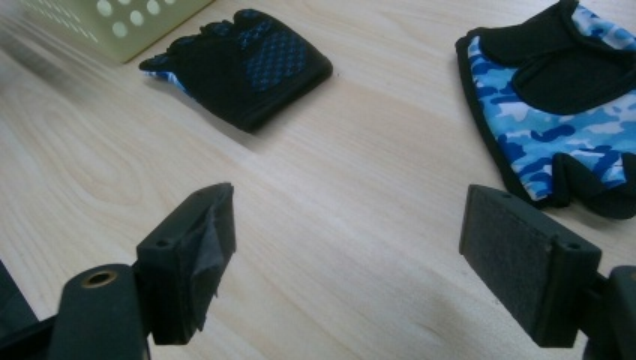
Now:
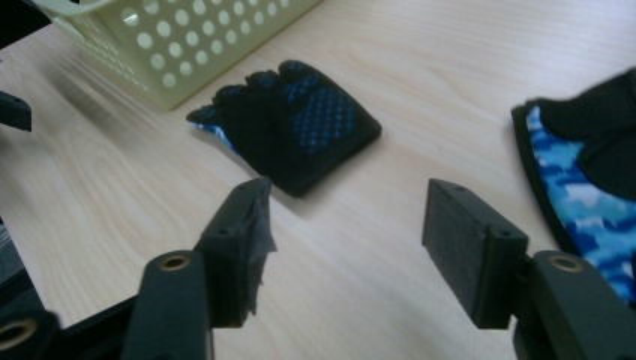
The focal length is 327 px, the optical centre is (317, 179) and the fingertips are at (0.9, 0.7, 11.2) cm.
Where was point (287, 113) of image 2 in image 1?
[241, 57]
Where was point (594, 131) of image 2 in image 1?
[529, 55]
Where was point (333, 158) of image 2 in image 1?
[284, 94]
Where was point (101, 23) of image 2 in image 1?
out of view
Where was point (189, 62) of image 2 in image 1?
[140, 11]
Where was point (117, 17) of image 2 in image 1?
out of view
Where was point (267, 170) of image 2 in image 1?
[218, 107]
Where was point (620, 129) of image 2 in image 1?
[550, 53]
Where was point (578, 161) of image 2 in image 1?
[512, 83]
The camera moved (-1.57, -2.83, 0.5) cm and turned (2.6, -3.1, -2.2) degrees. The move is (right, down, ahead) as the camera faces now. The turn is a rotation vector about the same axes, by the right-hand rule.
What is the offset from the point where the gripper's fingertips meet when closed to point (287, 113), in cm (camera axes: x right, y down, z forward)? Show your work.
Same point in image 1: (241, 57)
Lens distortion: small
With the camera's turn undone = (241, 57) rotated by (-2.6, 3.1, 2.2) degrees = (265, 72)
Parallax in y = 72 − 113 = -41 px
Pixels from centre = 72 − 179 = -107 px
Depth = (focal length × move down − pixels from centre × move ahead) / parallax = (327 × (-2.83) − (-107) × 0.5) / (-41) = (-925.41 − (-53.5)) / (-41) = -871.91 / (-41) = 21.3 cm
Right of the camera = (x − centre x) × depth / focal length = (287 − 317) × 21.3 / 327 = -2.0 cm
Down from the camera = (y − centre y) × depth / focal length = (113 − 179) × 21.3 / 327 = -4.3 cm
Offset = (right, down, depth) − fingertips = (-2.0, -4.3, 21.3) − (0.9, 0.7, 11.2) = (-2.9, -5.0, 10.1) cm
Between the fingers? no
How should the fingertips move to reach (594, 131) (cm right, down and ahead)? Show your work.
Same point in image 1: (529, 55)
Lens distortion: small
With the camera's turn undone = (529, 55) rotated by (-2.6, 3.1, 2.2) degrees = (556, 76)
Parallax in y = 76 − 131 = -55 px
Pixels from centre = 76 − 179 = -103 px
Depth = (focal length × move down − pixels from centre × move ahead) / parallax = (327 × (-2.83) − (-103) × 0.5) / (-55) = (-925.41 − (-51.5)) / (-55) = -873.91 / (-55) = 15.9 cm
Right of the camera = (x − centre x) × depth / focal length = (594 − 317) × 15.9 / 327 = 13.5 cm
Down from the camera = (y − centre y) × depth / focal length = (131 − 179) × 15.9 / 327 = -2.3 cm
Offset = (right, down, depth) − fingertips = (13.5, -2.3, 15.9) − (0.9, 0.7, 11.2) = (12.6, -3.0, 4.7) cm
Between the fingers? no
